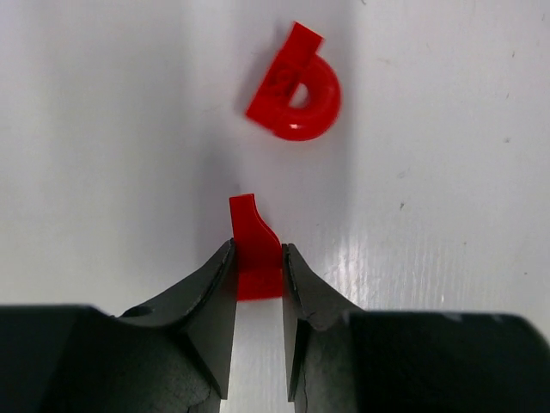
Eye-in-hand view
Q1. I need to know if the spot at (168, 249) is closer than 8cm to the camera.
A1. No.

Q2. Estimate depth: the spot at (17, 169). Tell me briefly.
A2. Its depth is about 15.8cm.

Q3. the depth at the spot at (253, 144)? Tell me briefly.
A3. Around 16.6cm.

Q4. Guess how far the spot at (444, 231) is from the lens. Tell me briefly.
A4. Roughly 17.8cm.

Q5. Let me know whether the spot at (62, 97) is farther from the camera than 40cm.
A5. No.

Q6. Measure the spot at (62, 97) to the spot at (17, 169), straight line. Tell me briefly.
A6. About 4.0cm, straight-line.

